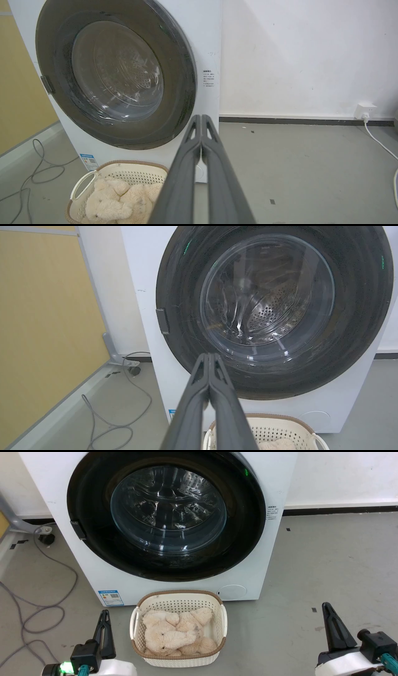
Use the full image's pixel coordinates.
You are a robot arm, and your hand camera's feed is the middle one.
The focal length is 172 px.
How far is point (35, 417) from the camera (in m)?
0.65
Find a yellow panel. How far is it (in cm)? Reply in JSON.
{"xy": [36, 331], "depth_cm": 64.5}
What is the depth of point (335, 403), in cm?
51.2
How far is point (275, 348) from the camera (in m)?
0.48
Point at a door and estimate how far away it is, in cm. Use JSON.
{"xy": [358, 331], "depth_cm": 36.7}
